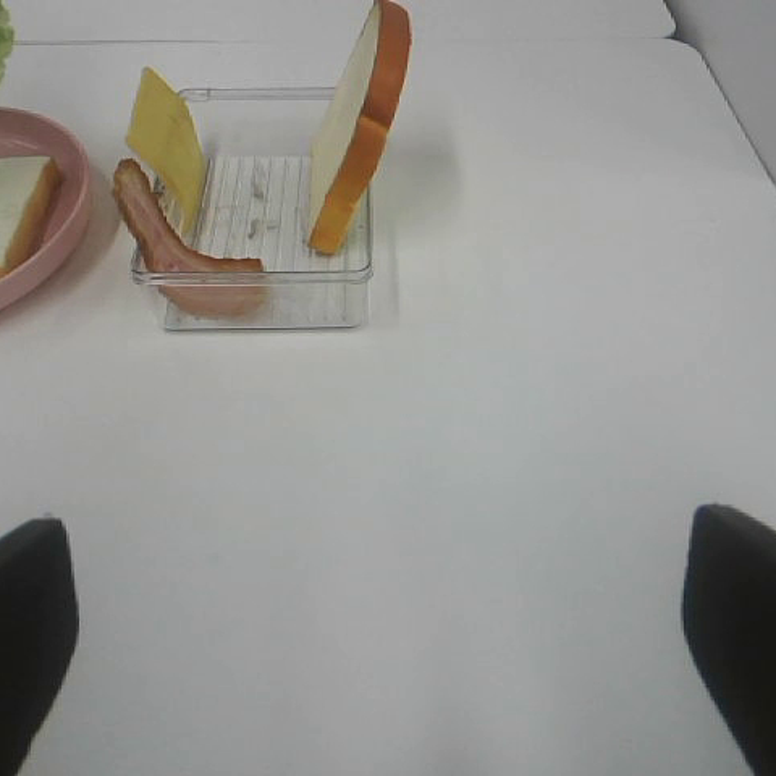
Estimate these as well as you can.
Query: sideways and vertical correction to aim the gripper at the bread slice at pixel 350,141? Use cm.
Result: 0.6 left, 2.5 up
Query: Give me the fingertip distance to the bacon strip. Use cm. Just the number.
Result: 36.5
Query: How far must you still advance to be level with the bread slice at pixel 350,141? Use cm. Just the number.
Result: 36.2
